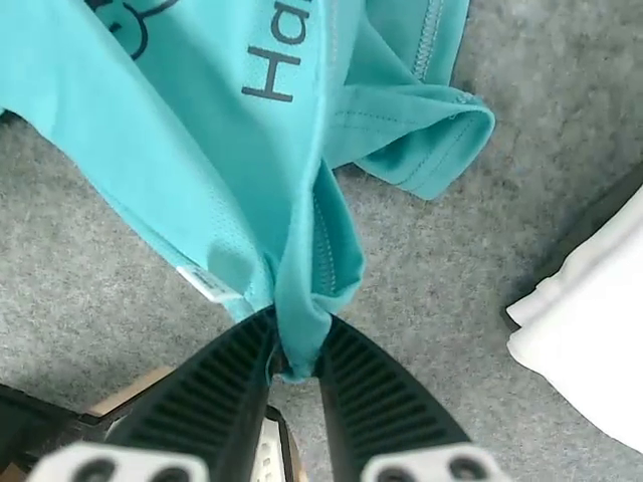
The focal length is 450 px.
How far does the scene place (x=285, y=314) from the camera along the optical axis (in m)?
0.12

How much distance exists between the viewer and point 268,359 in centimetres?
11.3

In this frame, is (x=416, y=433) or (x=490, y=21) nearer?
(x=416, y=433)

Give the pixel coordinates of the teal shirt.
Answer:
(202, 151)

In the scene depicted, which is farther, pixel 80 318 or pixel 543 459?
pixel 543 459

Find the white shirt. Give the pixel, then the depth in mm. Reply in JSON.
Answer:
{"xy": [583, 332], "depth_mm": 206}

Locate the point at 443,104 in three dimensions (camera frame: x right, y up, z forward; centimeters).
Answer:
(4.5, 5.5, 18.2)

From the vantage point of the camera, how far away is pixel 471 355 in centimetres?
25.9

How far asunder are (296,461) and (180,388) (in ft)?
0.71

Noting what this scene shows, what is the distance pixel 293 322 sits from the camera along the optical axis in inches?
4.75

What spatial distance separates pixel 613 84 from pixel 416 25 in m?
0.10

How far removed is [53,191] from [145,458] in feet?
0.63

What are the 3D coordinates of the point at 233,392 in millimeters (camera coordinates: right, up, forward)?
(-21, -32, 96)

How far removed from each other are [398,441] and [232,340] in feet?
0.15

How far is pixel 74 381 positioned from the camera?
0.26m

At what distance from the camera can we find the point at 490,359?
0.26 m

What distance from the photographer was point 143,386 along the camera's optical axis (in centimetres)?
26.0

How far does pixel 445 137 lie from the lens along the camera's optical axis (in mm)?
203

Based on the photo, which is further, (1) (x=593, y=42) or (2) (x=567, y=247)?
(2) (x=567, y=247)
